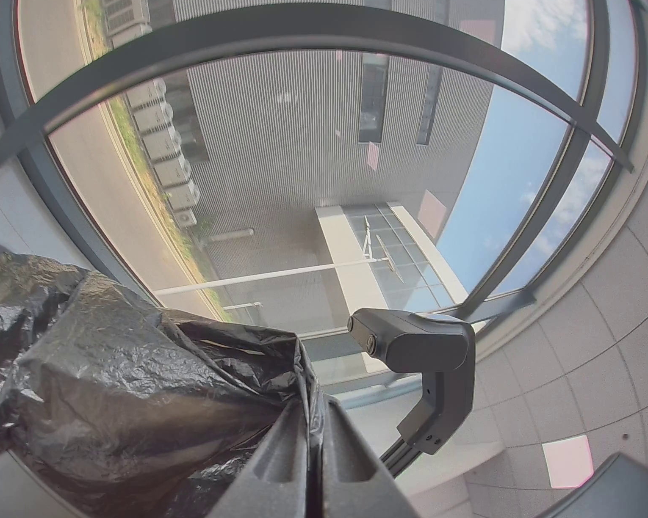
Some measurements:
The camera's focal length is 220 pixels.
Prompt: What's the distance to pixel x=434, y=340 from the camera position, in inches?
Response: 7 in

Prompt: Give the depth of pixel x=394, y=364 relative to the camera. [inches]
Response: 6 in

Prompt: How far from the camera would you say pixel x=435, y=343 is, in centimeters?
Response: 17 cm

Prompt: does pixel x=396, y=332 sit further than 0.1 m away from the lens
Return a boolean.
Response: True

